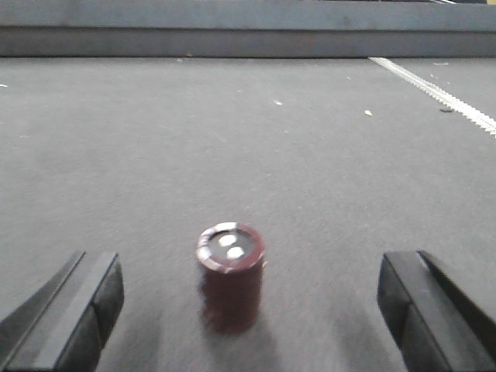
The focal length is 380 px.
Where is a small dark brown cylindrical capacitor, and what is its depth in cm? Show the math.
Location: (229, 251)
Edges: (230, 222), (230, 332)
Apparent size = 332 − 222 = 110 px
Actual size ≈ 4.8 cm
Distance = focal length × actual size / apparent size = 380 × 4.8 / 110 = 16.6 cm
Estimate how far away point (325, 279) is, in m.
0.199
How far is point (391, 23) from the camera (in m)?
0.620
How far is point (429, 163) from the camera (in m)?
0.328
